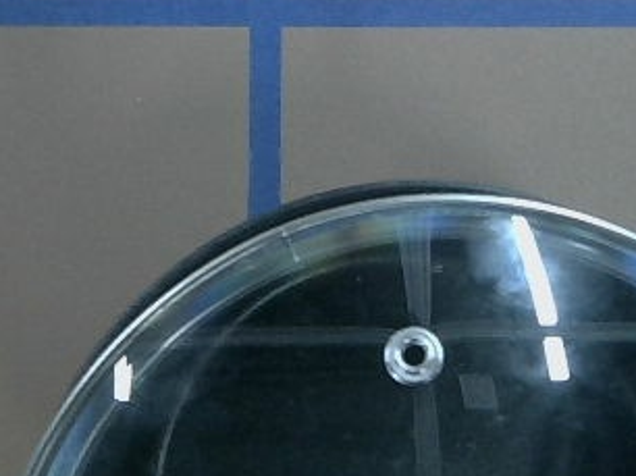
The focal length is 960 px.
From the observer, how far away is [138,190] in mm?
306

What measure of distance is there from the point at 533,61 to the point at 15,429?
0.197m

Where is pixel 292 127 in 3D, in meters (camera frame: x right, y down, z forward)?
(-0.008, -0.035, 0.305)

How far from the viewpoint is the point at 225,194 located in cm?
30.5

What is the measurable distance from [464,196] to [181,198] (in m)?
0.096

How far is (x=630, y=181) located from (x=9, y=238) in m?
0.195

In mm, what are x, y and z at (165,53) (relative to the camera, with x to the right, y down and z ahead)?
(-48, -59, 309)

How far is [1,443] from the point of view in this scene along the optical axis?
0.995 feet

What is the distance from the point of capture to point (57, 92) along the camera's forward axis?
309 mm

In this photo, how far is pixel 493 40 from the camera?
304 millimetres

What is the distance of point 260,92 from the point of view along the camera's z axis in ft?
1.005

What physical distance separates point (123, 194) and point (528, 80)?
0.133 meters

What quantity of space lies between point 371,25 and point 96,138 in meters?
0.094

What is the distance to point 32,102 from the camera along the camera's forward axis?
30.9 cm

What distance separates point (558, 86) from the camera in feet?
0.992

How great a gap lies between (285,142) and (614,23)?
0.370ft

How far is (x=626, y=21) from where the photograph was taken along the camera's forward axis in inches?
11.92

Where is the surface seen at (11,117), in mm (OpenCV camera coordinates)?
(-96, -38, 310)
